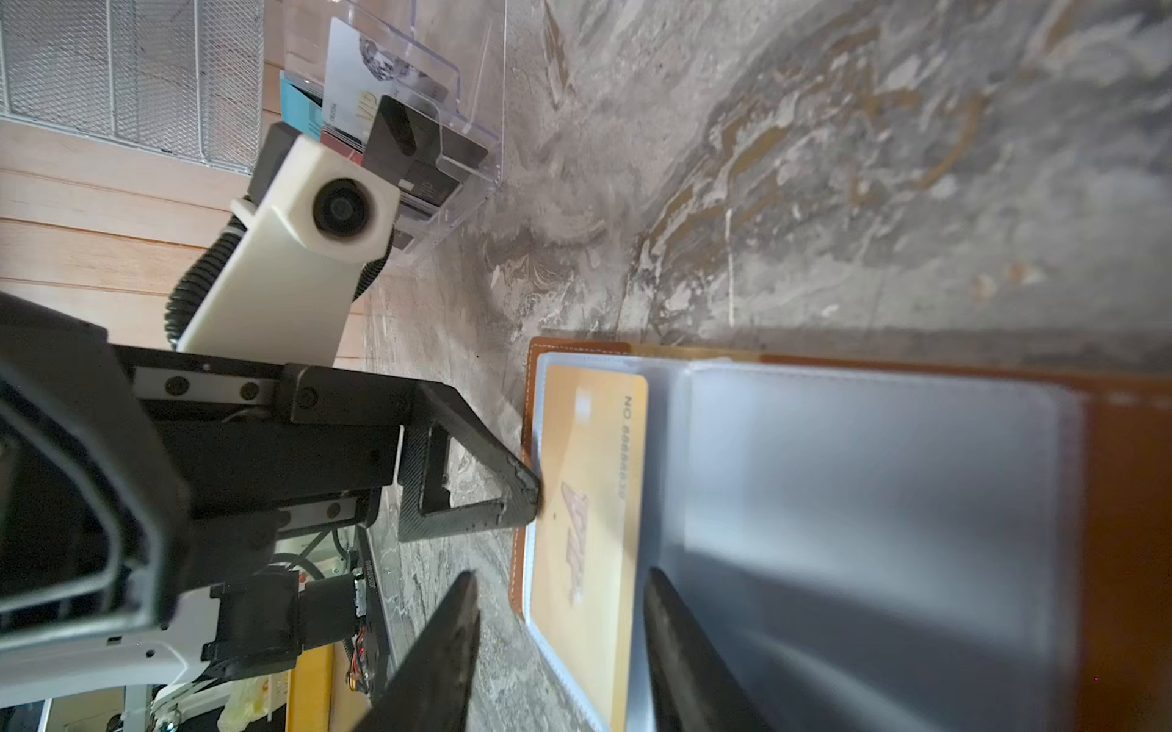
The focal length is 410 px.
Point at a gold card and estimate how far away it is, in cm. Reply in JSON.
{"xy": [596, 402], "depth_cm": 11.8}
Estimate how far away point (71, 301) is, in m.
0.516
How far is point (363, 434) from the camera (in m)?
0.174
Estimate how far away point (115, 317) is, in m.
0.540
